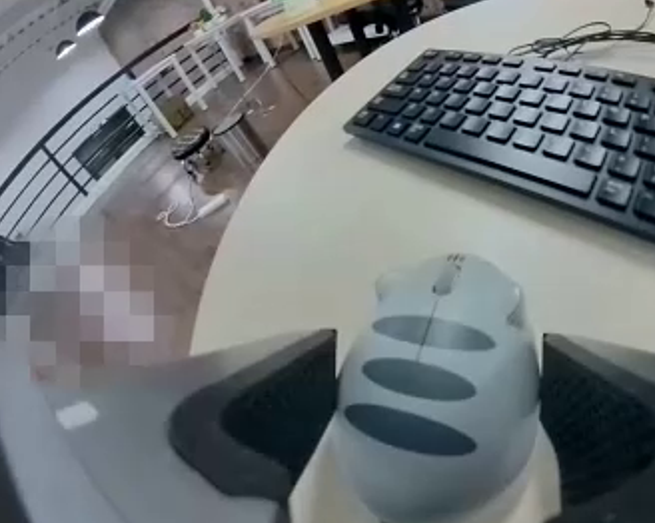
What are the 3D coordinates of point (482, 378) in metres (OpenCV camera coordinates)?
(0.037, 0.032, 0.072)

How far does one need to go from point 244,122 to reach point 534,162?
2.06 metres

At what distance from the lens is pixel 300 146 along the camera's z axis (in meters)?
0.29

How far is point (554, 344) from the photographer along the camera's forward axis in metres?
0.07

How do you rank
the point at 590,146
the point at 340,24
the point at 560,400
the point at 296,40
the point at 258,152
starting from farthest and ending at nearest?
the point at 296,40, the point at 340,24, the point at 258,152, the point at 590,146, the point at 560,400

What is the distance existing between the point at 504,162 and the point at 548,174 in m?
0.03

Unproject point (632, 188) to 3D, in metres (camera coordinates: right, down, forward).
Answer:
(0.137, -0.027, 0.088)

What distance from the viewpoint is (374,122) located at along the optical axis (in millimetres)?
217

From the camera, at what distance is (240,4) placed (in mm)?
3402

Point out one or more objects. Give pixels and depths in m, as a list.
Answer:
- mouse (434, 362): 0.075 m

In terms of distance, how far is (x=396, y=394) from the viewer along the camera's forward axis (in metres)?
0.08

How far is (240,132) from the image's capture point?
1875 millimetres

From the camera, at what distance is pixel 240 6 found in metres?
3.42

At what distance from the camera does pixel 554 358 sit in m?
0.07

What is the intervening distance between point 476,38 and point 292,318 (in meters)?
0.37

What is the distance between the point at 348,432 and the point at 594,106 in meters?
0.20

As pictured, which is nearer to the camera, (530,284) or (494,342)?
(494,342)

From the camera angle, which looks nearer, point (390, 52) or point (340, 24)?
point (390, 52)
